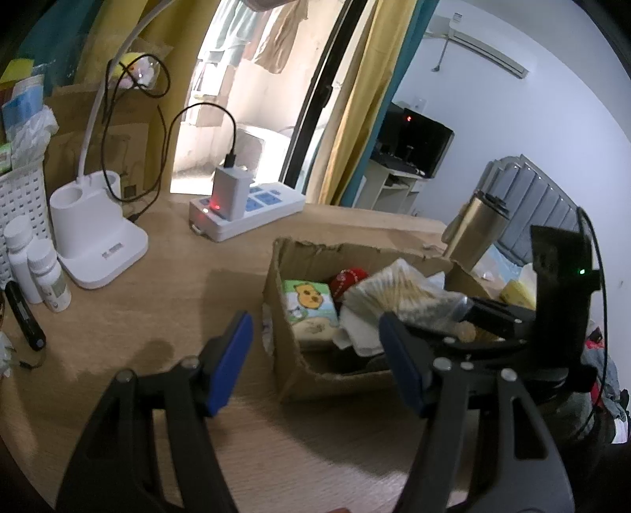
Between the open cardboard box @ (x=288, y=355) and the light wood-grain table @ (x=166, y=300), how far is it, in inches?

That's roughly 5.2 inches.

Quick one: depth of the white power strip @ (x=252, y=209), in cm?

31.5 centimeters from the camera.

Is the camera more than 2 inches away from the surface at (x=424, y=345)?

Yes.

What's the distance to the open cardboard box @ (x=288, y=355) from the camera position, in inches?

The depth is 5.4 inches.

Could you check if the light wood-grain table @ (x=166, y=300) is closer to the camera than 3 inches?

No.

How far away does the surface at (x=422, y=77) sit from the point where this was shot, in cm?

Its depth is about 156.0 centimeters.

